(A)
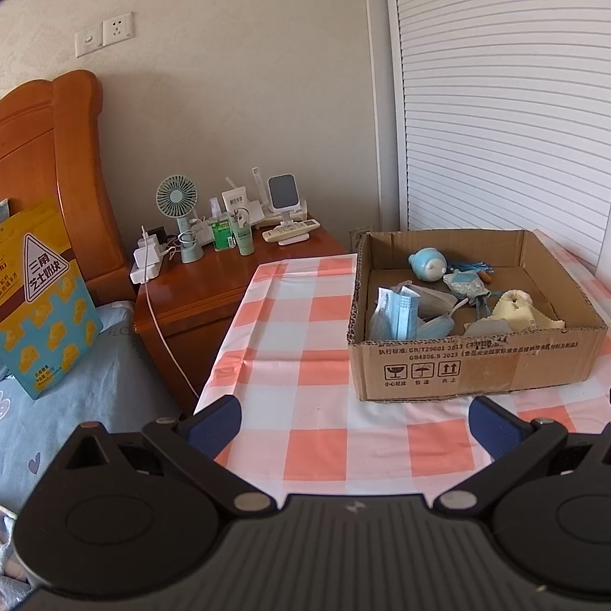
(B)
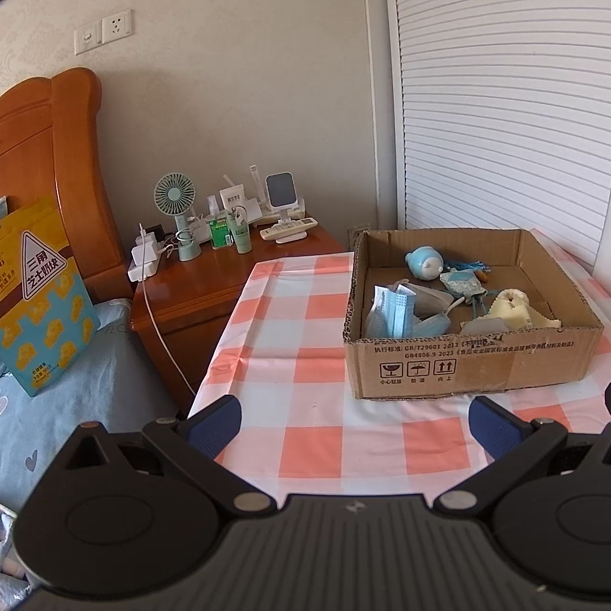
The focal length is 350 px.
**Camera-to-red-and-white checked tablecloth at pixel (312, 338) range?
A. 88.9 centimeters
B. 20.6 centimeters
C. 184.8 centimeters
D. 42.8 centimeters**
D. 42.8 centimeters

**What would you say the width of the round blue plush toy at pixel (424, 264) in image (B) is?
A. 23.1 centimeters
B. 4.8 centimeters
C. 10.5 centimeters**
B. 4.8 centimeters

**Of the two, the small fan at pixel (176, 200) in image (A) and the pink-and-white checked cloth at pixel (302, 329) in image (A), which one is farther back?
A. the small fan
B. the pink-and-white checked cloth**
A. the small fan

